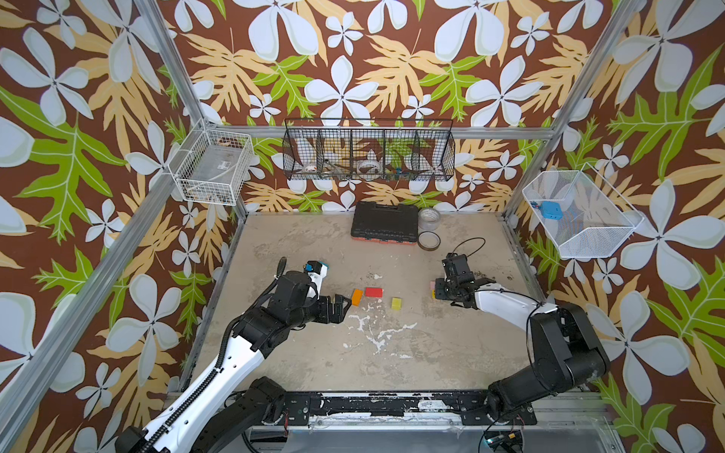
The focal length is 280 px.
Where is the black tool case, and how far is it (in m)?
(372, 221), 1.149 m
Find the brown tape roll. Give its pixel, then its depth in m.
(427, 241), 1.120 m
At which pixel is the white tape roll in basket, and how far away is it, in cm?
(365, 165), 99.8 cm
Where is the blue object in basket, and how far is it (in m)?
(551, 209), 0.873 m
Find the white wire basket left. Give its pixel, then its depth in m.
(212, 165), 0.877 m
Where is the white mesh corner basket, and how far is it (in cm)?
(583, 218), 83.1 cm
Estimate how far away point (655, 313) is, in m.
0.624
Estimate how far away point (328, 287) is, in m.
0.998
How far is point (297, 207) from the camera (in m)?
1.249
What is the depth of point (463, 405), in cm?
76.0
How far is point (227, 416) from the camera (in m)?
0.551
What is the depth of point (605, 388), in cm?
76.3
